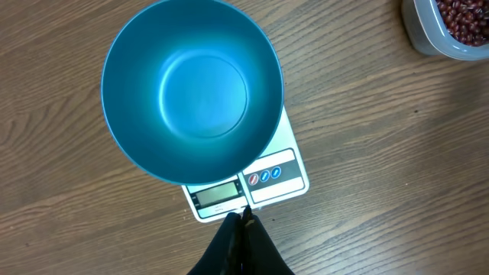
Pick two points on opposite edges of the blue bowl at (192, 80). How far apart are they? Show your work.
Physical size ≈ 16.6 cm
Edges: (102, 92), (283, 92)
Size in pixels = 283 − 102 = 181 px
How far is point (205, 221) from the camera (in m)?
0.323
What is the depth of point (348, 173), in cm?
31.2
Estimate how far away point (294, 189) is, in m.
0.305
